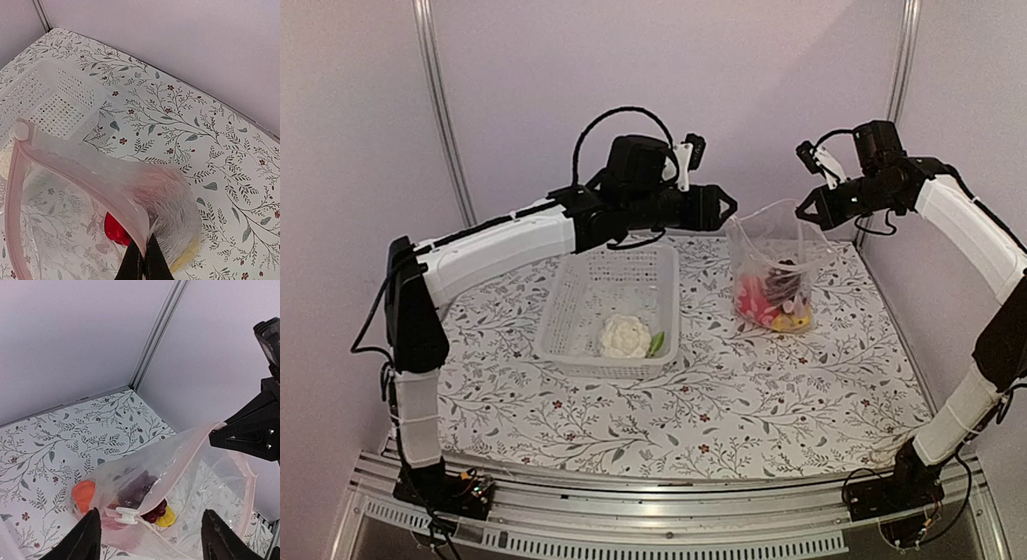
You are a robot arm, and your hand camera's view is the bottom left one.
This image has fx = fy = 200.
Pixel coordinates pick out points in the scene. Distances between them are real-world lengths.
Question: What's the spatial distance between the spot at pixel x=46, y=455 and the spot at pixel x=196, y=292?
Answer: 59.9 cm

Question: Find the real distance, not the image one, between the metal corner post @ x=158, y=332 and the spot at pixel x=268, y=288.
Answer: 36.6 cm

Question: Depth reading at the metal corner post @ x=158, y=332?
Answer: 62.0 cm

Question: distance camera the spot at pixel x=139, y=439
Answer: 57.8 cm

